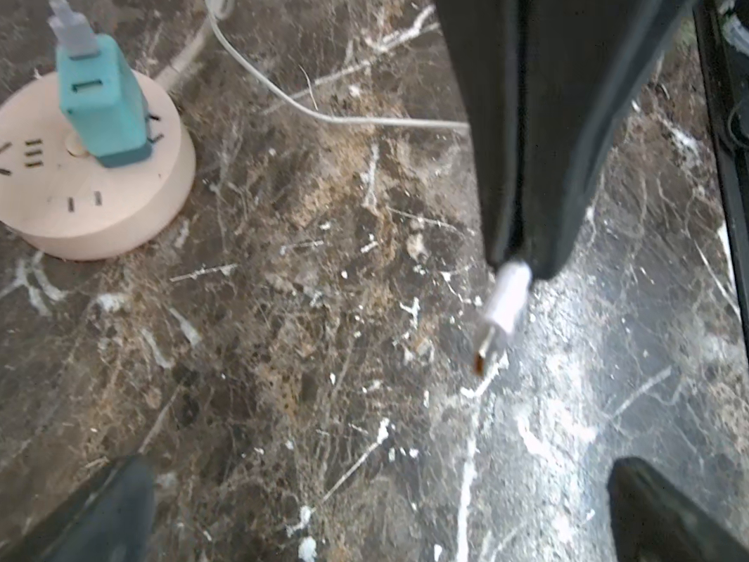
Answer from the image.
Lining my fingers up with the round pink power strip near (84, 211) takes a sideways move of 14.4 centimetres left.
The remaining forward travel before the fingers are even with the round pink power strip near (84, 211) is 14.6 centimetres.
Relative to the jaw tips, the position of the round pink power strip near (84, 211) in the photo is higher.
